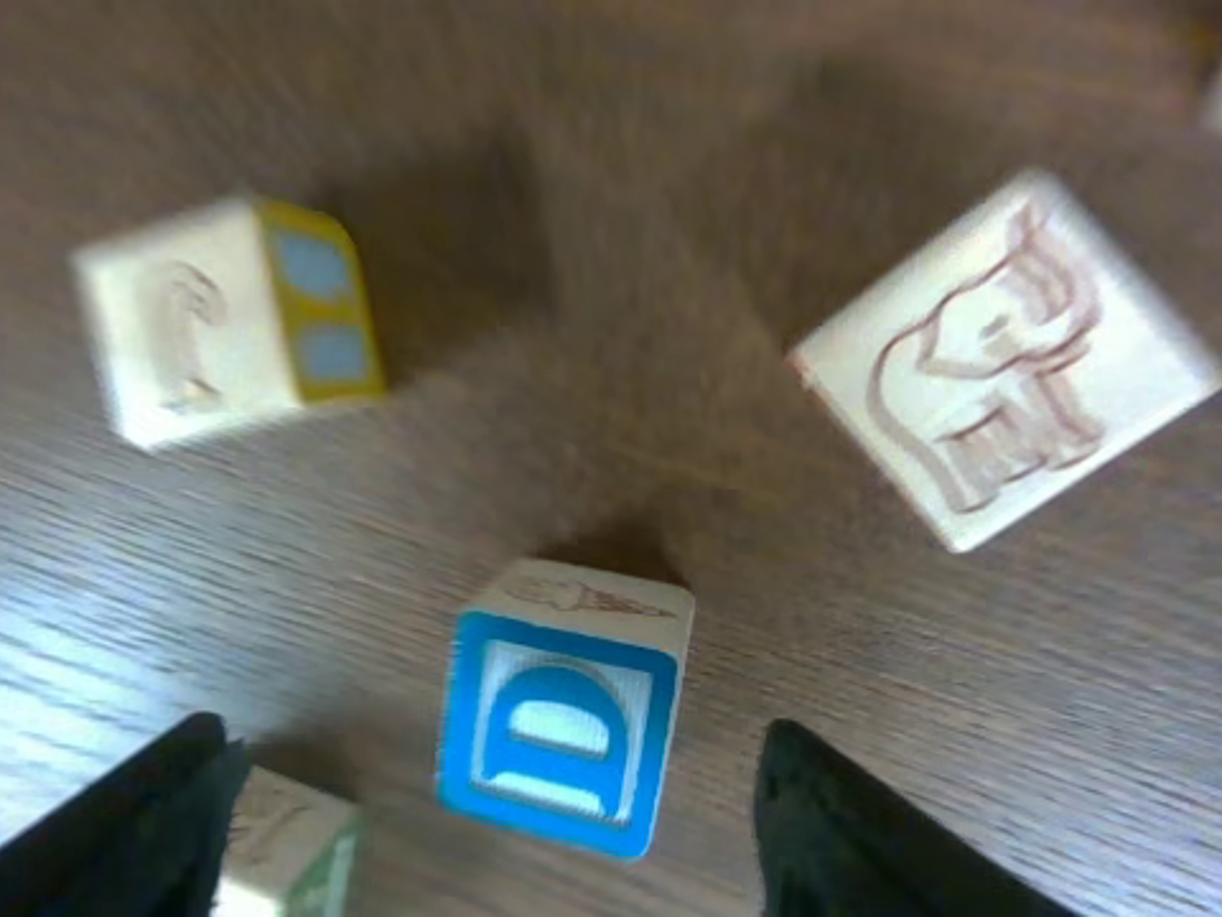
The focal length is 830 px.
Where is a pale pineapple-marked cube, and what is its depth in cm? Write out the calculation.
Pixel: (222, 291)
Opposite edges: (95, 347), (360, 284)
Span in pixels = √((360 − 95)² + (347 − 284)²) = 272 px
Real span ≈ 4.2 cm
Distance = focal length × real span / span in pixels = 830 × 4.2 / 272 = 12.8 cm
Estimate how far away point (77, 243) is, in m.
0.160
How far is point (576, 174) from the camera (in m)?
0.131
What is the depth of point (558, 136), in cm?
13.1
